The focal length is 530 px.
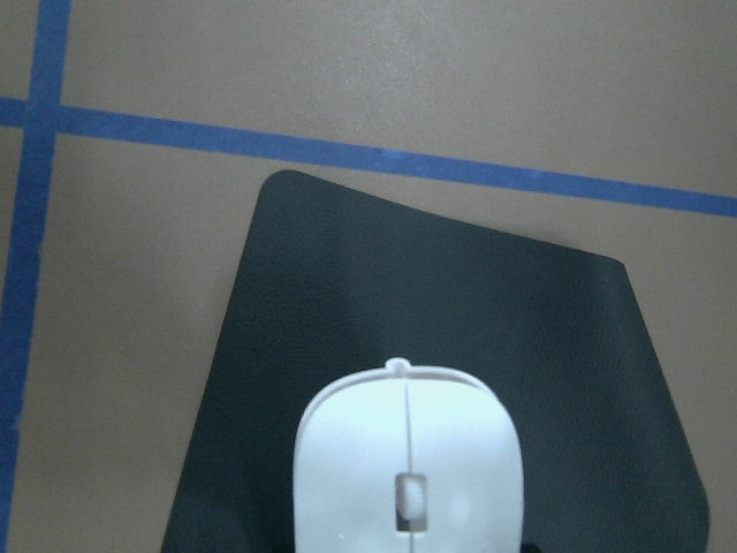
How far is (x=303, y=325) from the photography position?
0.196m

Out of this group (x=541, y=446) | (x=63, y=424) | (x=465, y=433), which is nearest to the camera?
(x=465, y=433)

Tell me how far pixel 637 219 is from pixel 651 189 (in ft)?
0.055

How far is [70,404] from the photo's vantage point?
17.4cm

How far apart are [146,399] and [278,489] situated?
0.180ft

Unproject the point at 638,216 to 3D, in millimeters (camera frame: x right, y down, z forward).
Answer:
(122, -28, 241)

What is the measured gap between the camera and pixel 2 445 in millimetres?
168

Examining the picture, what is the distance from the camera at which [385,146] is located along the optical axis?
213 mm

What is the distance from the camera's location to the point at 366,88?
214 mm

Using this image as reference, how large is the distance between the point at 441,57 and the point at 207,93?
0.097m

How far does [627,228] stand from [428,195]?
0.095m

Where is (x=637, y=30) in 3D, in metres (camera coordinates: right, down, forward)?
(0.128, -0.118, 0.253)

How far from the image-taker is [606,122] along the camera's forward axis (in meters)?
0.242

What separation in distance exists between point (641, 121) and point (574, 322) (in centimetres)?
10.3

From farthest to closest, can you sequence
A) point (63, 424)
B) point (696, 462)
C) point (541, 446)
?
point (696, 462), point (541, 446), point (63, 424)

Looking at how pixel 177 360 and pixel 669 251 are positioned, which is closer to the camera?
pixel 177 360

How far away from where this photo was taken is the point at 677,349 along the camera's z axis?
0.783 ft

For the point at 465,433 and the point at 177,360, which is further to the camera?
the point at 177,360

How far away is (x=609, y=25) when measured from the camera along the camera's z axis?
0.249 m

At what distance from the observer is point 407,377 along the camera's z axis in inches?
5.12

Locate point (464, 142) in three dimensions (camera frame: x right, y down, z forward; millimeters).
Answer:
(40, -57, 222)

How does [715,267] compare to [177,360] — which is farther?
[715,267]

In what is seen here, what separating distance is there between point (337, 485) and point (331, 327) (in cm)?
7.8
